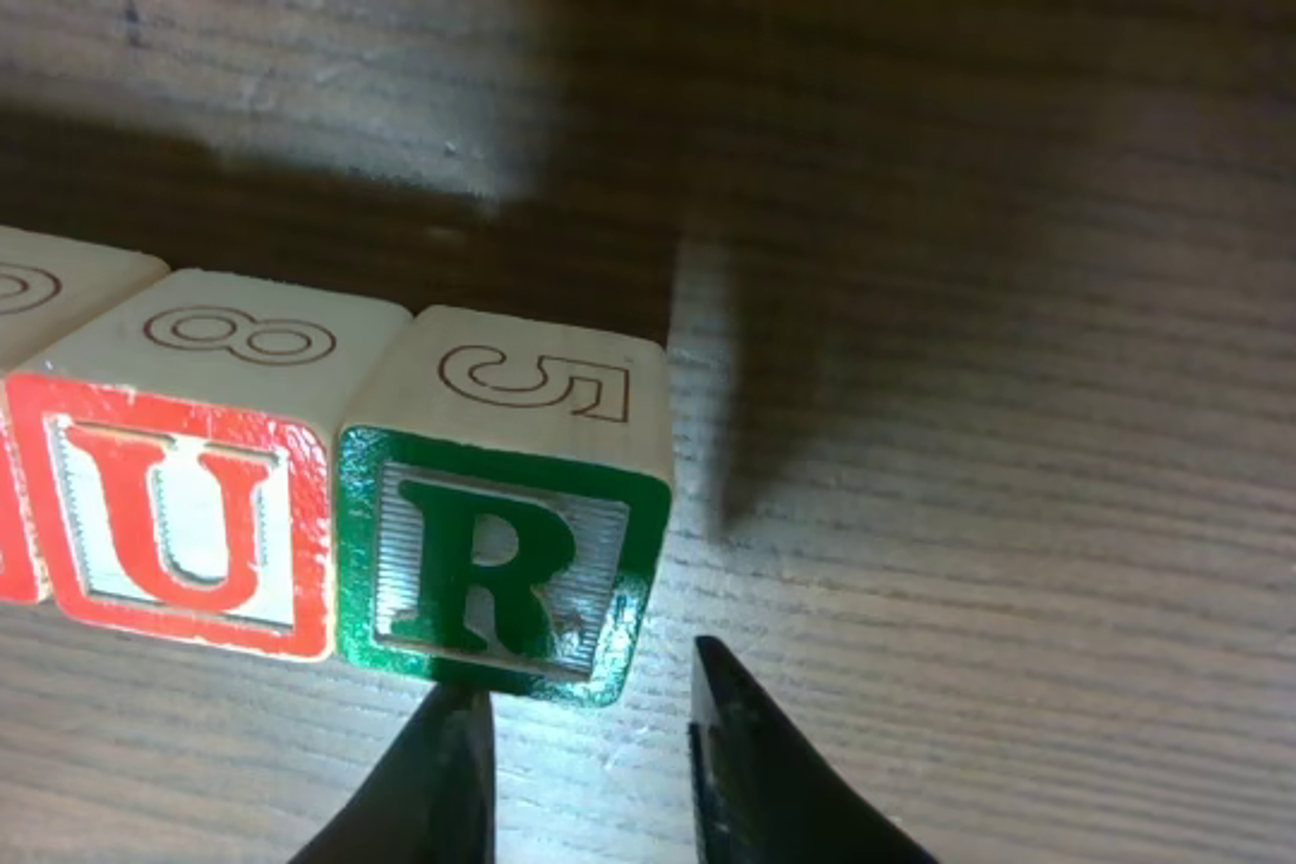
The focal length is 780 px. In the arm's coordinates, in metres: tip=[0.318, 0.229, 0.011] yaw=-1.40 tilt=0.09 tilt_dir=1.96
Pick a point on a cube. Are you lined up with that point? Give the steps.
Cube: at (505, 481)
Going straight down, the gripper lands at: (581, 604)
Offset right in the picture ~ -0.005 m
Offset up in the picture ~ 0.038 m
Picture right, in the arm's axes = (cos(yaw), sin(yaw)) = (cos(-1.40), sin(-1.40)) = (0.170, -0.985)
Picture up, in the arm's axes = (-sin(yaw), cos(yaw)) = (0.985, 0.170)
Move = offset right * picture right + offset up * picture up = -0.005 * (0.170, -0.985) + 0.038 * (0.985, 0.170) = (0.037, 0.011) m
New position = tip + move = (0.318, 0.229) + (0.037, 0.011) = (0.355, 0.240) m
Length of the move = sqrt(0.037**2 + 0.011**2) = 0.039 m
Lined up (within 0.02 m)? 0.039 >= 0.02, so no
